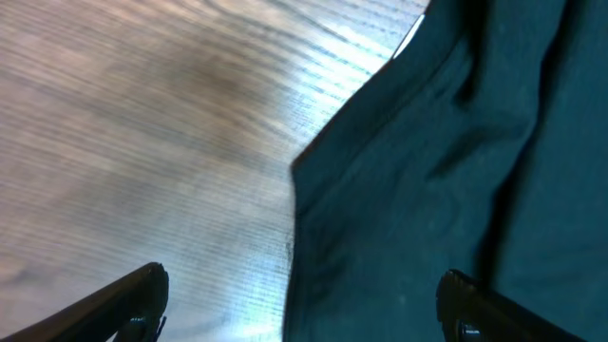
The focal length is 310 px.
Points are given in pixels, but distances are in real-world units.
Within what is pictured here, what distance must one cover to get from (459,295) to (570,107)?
0.130 m

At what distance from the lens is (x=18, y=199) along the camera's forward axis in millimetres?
144

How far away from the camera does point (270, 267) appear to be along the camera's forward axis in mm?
166

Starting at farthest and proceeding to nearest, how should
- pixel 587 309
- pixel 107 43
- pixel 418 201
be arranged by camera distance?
pixel 587 309, pixel 418 201, pixel 107 43

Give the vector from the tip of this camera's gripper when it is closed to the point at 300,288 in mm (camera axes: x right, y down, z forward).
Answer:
(-2, 30, 74)

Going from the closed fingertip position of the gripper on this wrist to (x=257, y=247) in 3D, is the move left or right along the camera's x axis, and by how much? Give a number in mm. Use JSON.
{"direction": "left", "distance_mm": 24}

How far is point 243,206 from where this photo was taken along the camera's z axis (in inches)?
6.21

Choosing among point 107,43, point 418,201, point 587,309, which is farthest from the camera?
point 587,309

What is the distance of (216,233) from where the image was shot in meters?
0.159

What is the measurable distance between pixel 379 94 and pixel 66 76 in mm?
144

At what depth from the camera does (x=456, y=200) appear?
0.528ft

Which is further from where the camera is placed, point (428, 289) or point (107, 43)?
point (428, 289)

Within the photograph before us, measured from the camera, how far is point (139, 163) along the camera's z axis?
148 millimetres

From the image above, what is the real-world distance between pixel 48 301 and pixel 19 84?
10.7 cm

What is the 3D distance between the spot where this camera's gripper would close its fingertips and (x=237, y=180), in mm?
74

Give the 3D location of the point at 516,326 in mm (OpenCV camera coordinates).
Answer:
(43, 31, 62)

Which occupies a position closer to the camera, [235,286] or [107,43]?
[107,43]

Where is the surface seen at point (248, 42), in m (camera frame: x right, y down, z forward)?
(-0.026, -0.060, 0.143)

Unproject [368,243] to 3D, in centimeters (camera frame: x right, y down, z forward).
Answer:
(3.4, 3.8, 16.5)

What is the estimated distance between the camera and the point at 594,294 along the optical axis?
0.191 metres

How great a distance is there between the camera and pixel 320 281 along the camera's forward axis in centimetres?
16.8

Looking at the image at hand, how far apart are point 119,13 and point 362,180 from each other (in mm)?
136

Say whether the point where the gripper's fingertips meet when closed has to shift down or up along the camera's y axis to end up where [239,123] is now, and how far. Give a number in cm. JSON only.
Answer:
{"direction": "up", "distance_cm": 5.7}

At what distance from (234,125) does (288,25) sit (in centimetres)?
5.4

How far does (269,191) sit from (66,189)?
97mm

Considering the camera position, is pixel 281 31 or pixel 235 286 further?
pixel 235 286

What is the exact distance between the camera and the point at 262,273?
16.6 centimetres
